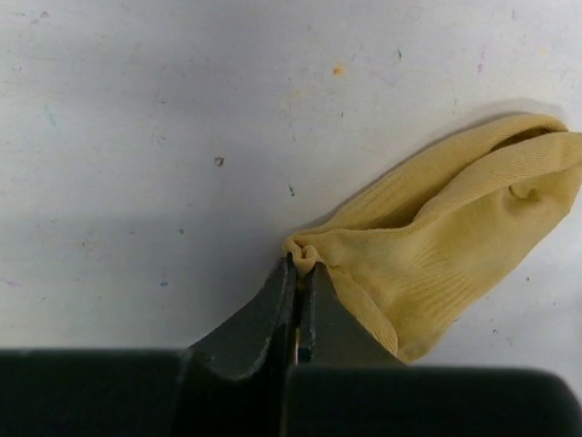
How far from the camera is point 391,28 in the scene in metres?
0.140

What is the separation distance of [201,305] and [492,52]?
13.1cm

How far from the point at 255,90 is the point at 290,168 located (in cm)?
2.7

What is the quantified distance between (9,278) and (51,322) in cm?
1.7

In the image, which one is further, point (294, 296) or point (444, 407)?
point (294, 296)

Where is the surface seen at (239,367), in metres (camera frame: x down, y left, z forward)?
(0.022, 0.007, 0.070)

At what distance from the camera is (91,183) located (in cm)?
12.3

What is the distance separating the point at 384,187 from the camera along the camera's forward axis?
0.158 meters

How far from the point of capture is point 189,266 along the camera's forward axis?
14.5cm

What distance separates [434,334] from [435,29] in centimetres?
11.2

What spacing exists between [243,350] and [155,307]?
74 mm

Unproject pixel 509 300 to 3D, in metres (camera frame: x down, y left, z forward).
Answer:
(0.042, -0.111, 0.233)

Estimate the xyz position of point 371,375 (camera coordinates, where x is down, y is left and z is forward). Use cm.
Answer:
(1.1, -0.6, 3.2)

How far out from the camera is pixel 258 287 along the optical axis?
0.160m

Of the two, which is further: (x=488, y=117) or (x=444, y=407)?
(x=488, y=117)

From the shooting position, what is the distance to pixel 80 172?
121 mm

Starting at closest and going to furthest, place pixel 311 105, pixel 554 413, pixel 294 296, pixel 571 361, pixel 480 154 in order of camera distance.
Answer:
pixel 554 413 < pixel 294 296 < pixel 311 105 < pixel 480 154 < pixel 571 361

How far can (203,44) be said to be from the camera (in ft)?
0.393

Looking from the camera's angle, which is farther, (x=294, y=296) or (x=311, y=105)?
(x=311, y=105)

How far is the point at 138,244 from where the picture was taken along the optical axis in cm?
13.5

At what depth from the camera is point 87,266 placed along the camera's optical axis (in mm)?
132

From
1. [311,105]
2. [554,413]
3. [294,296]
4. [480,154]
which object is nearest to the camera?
[554,413]

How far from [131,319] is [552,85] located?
176 mm
